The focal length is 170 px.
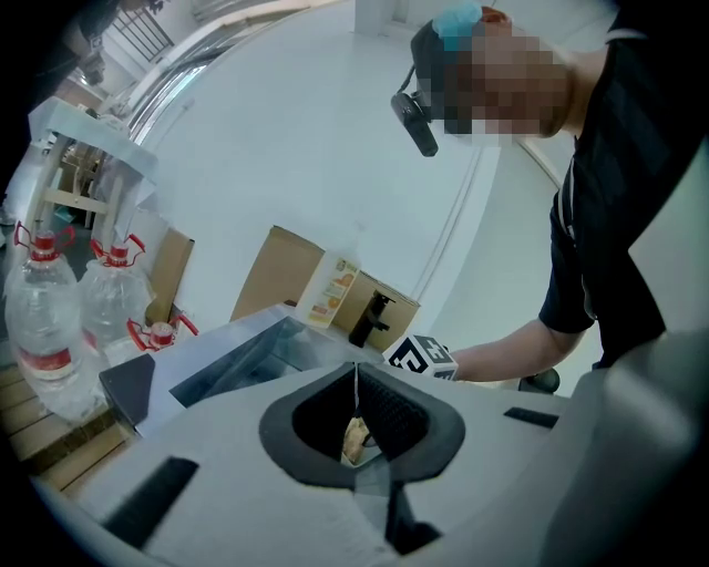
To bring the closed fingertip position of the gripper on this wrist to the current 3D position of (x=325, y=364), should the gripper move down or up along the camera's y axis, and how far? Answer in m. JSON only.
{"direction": "down", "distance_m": 0.178}

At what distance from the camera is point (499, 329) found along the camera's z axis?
2.720 feet

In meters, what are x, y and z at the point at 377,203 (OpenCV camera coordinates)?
(0.084, -0.298, 0.595)

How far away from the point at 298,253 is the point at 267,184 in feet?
1.10

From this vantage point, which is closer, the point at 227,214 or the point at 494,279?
the point at 227,214

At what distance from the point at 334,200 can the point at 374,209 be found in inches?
6.20

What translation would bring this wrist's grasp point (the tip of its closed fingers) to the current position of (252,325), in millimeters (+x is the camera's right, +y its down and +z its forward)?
(-207, 30, 178)

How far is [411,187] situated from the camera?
1.959 ft

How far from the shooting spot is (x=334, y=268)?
41.5 cm

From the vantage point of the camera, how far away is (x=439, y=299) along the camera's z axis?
23.12 inches

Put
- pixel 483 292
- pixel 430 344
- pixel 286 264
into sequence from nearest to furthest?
pixel 430 344 → pixel 286 264 → pixel 483 292

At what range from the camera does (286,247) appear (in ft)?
1.87

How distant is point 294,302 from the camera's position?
535 mm

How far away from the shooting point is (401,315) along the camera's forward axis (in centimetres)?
57.0

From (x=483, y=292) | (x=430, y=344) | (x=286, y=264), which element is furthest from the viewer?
(x=483, y=292)

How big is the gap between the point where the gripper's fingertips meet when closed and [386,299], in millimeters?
352

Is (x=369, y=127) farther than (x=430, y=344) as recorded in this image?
Yes

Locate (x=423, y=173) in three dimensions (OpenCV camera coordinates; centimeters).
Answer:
(28.6, -45.3, 59.7)

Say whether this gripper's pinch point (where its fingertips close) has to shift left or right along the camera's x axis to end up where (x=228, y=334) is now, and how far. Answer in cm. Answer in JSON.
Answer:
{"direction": "left", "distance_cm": 20.9}

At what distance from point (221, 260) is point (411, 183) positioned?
842 mm

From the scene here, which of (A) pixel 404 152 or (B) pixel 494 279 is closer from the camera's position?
(A) pixel 404 152

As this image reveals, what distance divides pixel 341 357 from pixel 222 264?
60.5cm

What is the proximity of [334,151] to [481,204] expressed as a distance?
2.179 feet

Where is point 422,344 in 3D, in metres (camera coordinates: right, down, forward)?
(0.091, 0.085, 0.207)

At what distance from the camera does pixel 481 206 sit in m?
0.58

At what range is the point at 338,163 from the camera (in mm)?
587

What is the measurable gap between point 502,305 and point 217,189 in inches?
65.04
